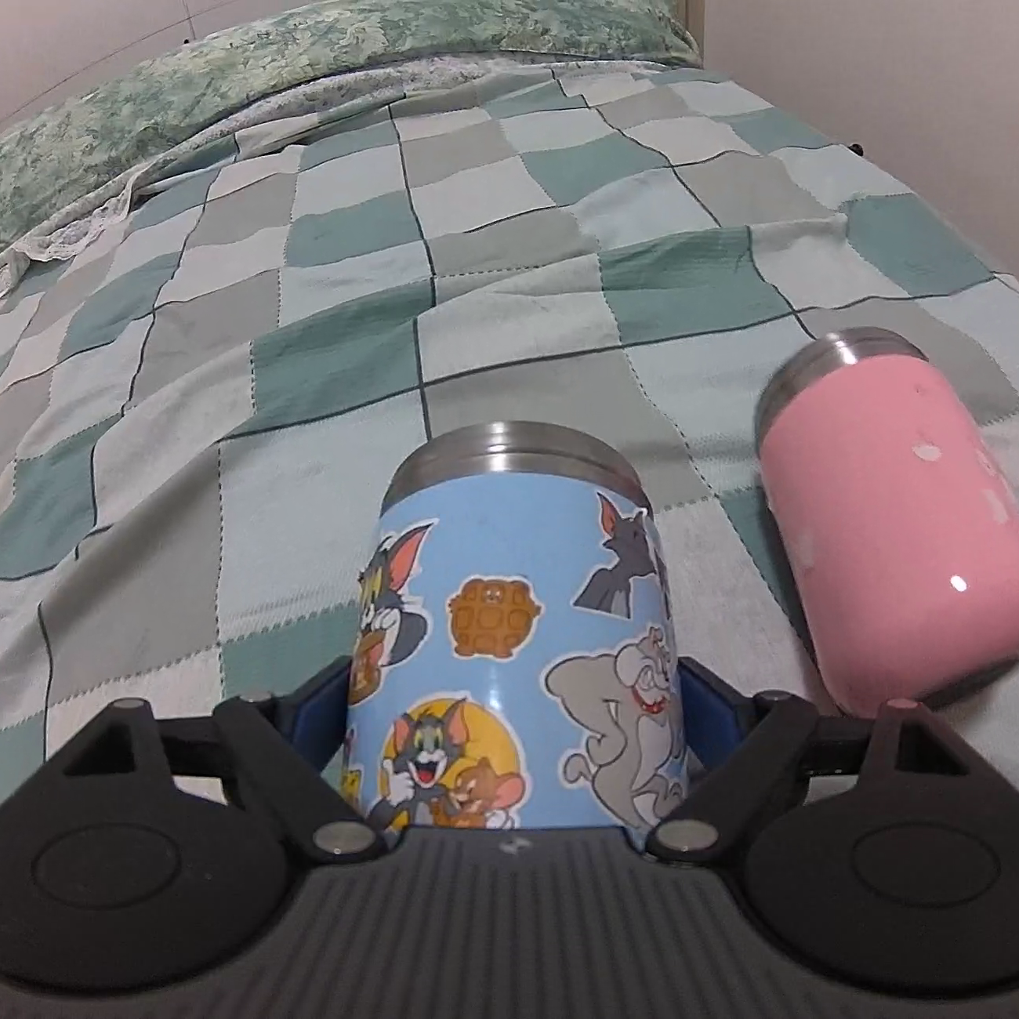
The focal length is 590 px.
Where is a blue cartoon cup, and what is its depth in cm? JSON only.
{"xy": [513, 675], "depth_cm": 10.3}
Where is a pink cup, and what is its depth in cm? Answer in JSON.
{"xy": [906, 534], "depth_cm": 13.2}
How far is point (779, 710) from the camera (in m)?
0.092
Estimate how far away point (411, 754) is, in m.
0.100
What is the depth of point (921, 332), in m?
0.265
